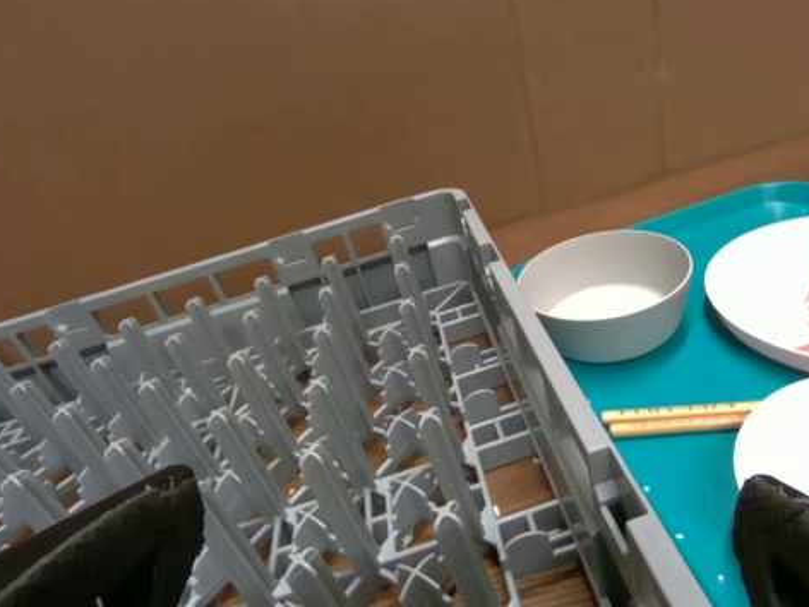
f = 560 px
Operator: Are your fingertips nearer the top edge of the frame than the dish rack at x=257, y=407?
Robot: No
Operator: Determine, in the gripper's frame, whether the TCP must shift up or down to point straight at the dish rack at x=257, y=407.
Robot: Down
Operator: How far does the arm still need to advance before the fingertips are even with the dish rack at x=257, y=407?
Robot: About 21 cm
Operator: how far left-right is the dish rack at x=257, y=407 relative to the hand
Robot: 13 cm left
